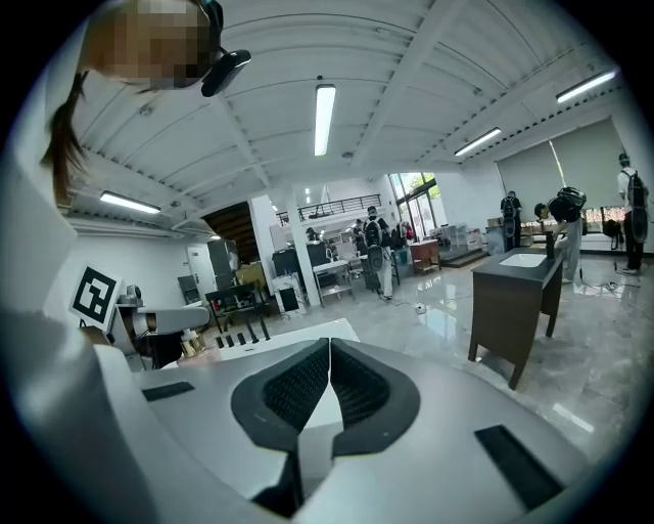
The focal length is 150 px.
Operator: how far away is pixel (440,154) from the camera in this shot
Robot: About 2.73 m.
Operator: Need the closer of pixel (470,228) and pixel (444,228) to the camera.
Robot: Pixel (470,228).
Operator: how far away is pixel (299,307) from the camera in this shot
Robot: About 2.82 m.
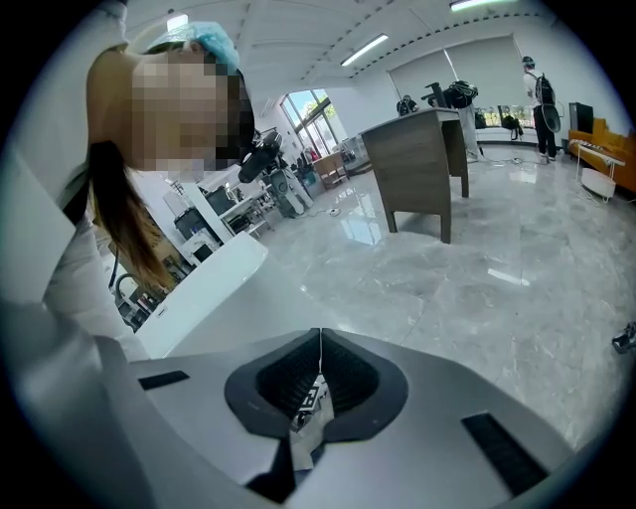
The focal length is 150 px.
Operator: how far away is pixel (246,229) from the camera in this shot
Robot: About 2.97 m.
Operator: Need the closer of pixel (193,233) and pixel (397,177) to the camera.
Robot: Pixel (397,177).
Operator: how far away is pixel (239,211) from the camera in this shot
Robot: About 2.53 m.
